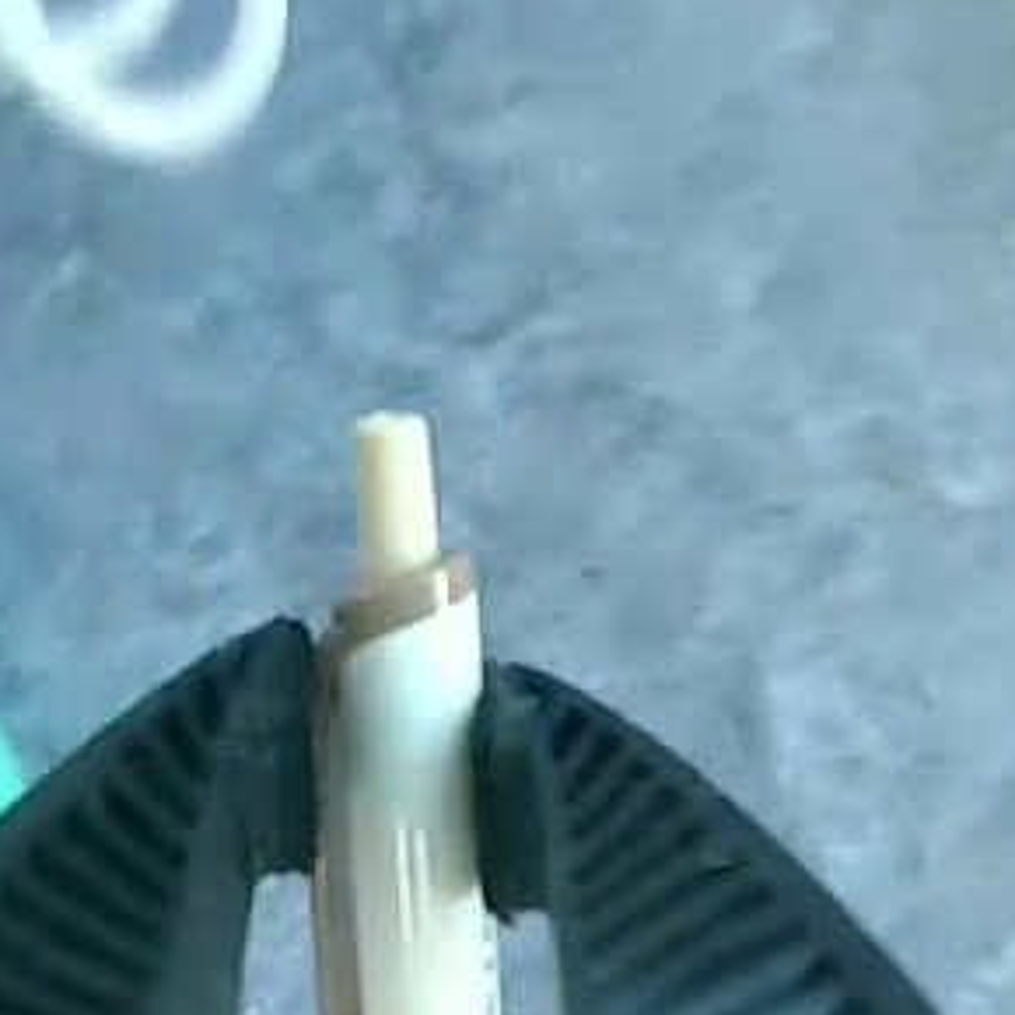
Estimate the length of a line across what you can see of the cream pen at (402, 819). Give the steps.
Real span: about 1.2 cm
Edge pixels: (319, 824), (473, 815)
Span in the image = sqrt((473 - 319)^2 + (824 - 815)^2) = 154 px
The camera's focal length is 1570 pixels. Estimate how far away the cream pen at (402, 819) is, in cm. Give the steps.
Distance from the camera = focal length * real span / span in the image = 1570 * 1.2 / 154 = 12.2 cm
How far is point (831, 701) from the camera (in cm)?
21.2
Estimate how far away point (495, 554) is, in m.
0.205
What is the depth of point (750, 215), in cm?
21.5
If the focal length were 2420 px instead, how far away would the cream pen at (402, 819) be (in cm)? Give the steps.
Distance from the camera = focal length * real span / span in the image = 2420 * 1.2 / 154 = 18.9 cm
